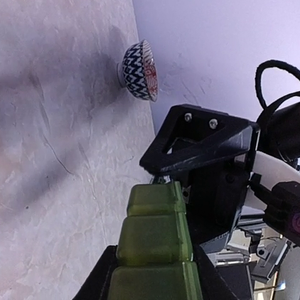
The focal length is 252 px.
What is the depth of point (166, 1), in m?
0.689
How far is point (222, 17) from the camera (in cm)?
67.2
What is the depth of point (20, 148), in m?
0.177
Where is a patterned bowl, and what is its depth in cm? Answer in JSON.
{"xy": [141, 70], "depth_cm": 39.7}
